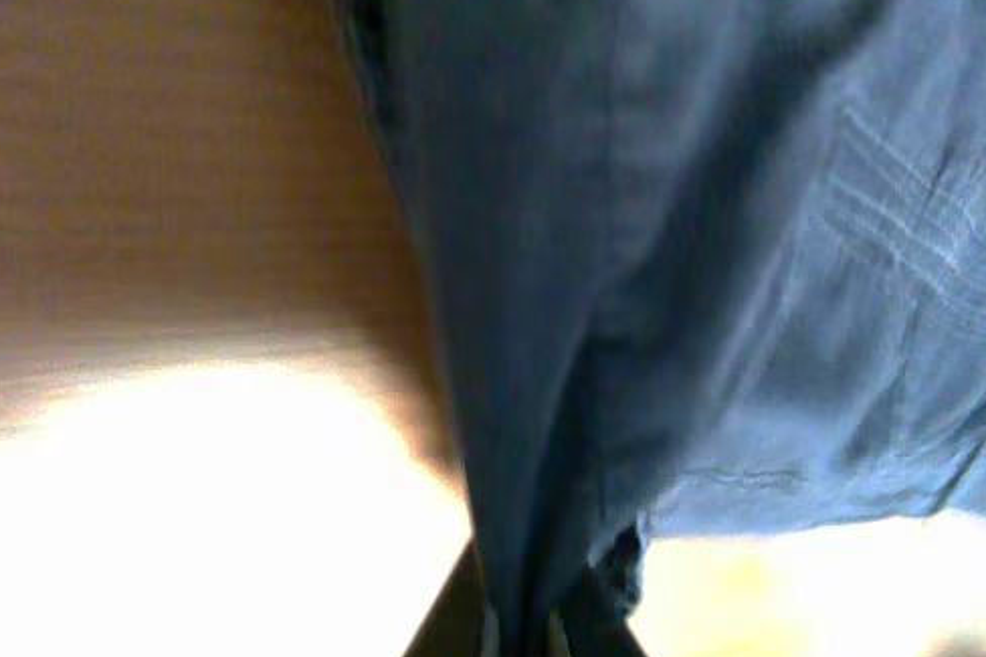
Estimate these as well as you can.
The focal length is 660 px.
From where the picture was taken, the fabric at (780, 186) is about 15.6 centimetres away.
Measured left/right from the fingertips, the fabric at (780, 186) sits 6.2 centimetres right.
